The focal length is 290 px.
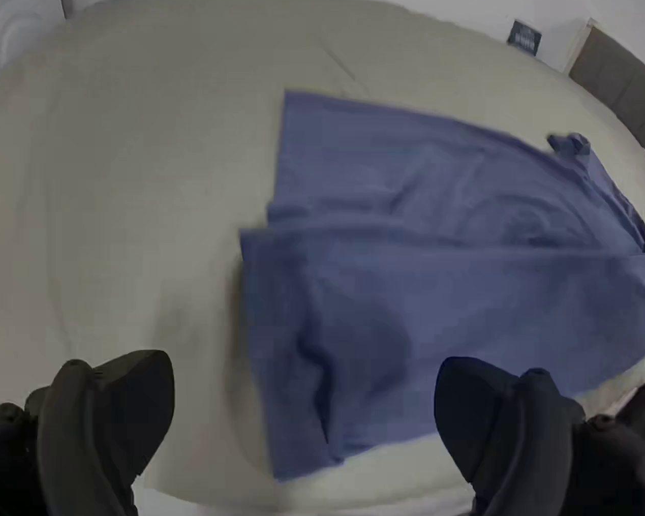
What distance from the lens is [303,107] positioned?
275 mm

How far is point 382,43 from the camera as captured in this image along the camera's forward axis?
0.431m

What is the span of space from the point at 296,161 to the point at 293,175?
0.68 inches

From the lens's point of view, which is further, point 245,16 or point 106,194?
point 245,16

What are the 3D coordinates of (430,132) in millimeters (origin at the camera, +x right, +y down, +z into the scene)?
(120, -134, 283)

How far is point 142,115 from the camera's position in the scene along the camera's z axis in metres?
0.245

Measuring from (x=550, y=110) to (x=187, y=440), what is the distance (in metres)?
0.797

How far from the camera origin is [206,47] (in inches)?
13.18

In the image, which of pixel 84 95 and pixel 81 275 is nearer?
pixel 81 275

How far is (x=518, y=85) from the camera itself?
0.488 meters

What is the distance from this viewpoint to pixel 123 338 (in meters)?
0.156

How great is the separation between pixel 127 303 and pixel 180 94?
0.243m

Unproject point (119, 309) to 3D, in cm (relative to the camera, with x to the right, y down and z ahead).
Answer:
(-13.6, 3.9, 16.3)

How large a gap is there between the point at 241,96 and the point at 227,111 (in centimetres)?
3.1

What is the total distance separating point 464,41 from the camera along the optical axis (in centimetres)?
59.8

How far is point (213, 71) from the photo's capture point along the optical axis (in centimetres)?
29.7

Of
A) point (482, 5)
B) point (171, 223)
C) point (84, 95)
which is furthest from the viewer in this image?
point (482, 5)

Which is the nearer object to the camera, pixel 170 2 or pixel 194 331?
pixel 194 331

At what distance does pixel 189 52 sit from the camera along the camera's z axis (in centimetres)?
32.3

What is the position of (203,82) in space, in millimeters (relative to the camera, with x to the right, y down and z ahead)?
(-143, -210, 284)

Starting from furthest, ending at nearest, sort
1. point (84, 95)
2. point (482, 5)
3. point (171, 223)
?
point (482, 5), point (84, 95), point (171, 223)

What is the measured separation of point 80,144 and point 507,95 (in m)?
0.678

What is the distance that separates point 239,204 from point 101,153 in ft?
0.536
